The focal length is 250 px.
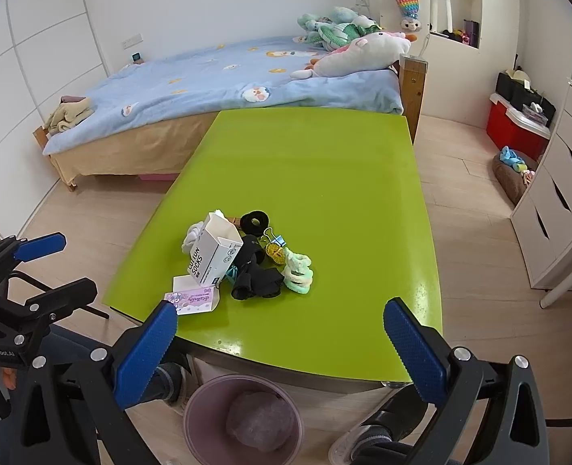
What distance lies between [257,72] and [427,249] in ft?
2.931

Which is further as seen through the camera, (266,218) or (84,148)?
(84,148)

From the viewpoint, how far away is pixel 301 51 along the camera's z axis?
105.2 cm

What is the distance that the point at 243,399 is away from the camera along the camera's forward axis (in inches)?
18.86

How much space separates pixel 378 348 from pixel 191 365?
526 mm

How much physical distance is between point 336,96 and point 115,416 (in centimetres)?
68.7

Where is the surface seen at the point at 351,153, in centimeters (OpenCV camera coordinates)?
(12.4, -14.7, 43.9)

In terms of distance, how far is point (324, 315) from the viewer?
26.0 cm

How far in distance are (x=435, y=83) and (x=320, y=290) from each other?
1.627 m

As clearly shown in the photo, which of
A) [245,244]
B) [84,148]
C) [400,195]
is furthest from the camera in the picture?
[84,148]

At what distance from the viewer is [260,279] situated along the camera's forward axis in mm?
261

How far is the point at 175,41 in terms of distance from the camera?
139.2cm

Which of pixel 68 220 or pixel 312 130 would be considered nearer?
pixel 312 130

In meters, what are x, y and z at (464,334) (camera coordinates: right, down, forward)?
(0.519, 0.292, 0.537)

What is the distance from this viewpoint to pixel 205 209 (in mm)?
381

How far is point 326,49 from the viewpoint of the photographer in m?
1.046

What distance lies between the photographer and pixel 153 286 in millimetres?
299

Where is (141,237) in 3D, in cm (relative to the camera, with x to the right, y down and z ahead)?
(-24.1, 0.8, 36.5)

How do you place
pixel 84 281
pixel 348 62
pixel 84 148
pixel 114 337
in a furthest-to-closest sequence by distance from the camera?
1. pixel 84 148
2. pixel 114 337
3. pixel 348 62
4. pixel 84 281

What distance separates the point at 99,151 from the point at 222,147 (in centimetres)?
84.1

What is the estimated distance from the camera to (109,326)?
0.650 m

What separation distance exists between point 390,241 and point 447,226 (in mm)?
648

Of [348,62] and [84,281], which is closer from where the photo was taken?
[84,281]
